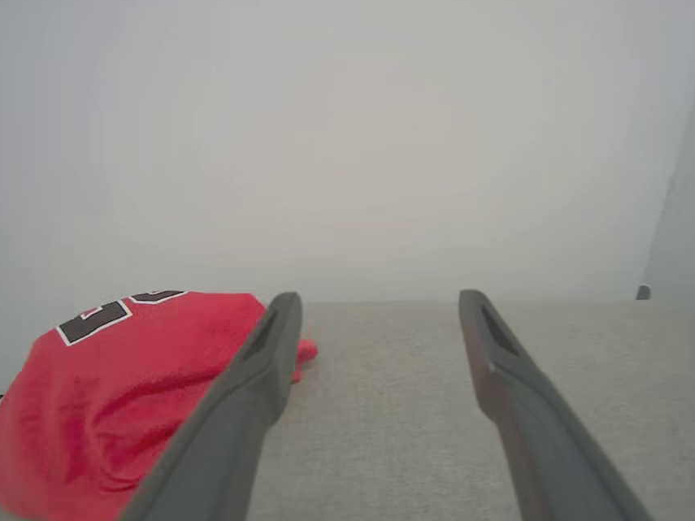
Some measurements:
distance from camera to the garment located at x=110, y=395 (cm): 25.9
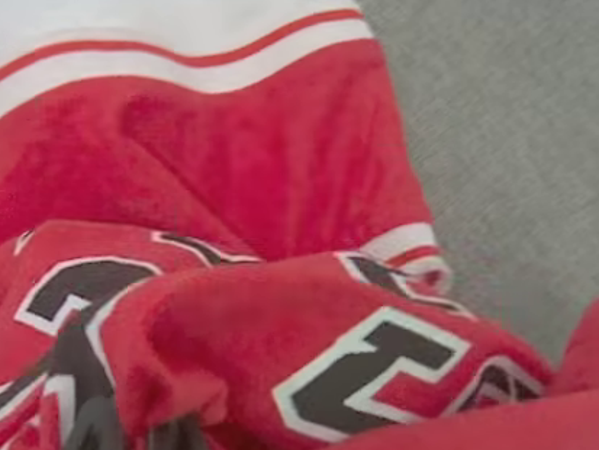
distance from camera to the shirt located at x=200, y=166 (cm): 21.9
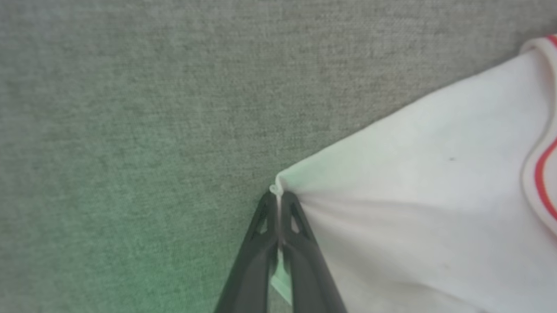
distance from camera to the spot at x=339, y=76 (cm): 7.8
